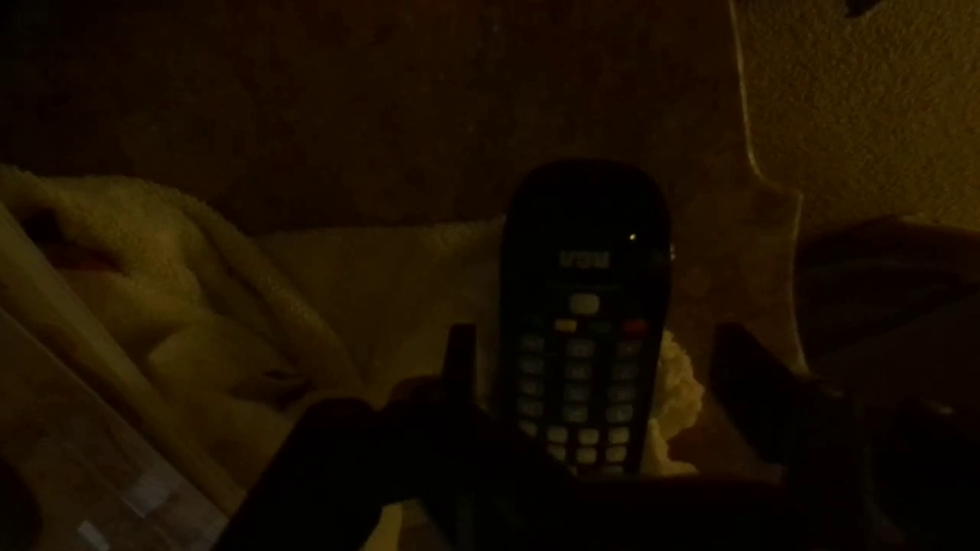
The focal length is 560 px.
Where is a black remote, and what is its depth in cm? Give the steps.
Position in the image: (586, 230)
Endpoints: (500, 310), (664, 323)
Span in pixels = √((664 - 500)² + (323 - 310)²) = 165 px
Actual span ≈ 4.8 cm
Depth = focal length × actual span / span in pixels = 560 × 4.8 / 165 = 16.3 cm
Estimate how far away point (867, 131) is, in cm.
67.2
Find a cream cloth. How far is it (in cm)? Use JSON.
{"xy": [223, 305], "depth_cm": 19.5}
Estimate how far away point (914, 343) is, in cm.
57.4
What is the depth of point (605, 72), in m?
0.175
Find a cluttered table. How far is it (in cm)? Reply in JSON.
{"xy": [367, 108], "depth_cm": 18.5}
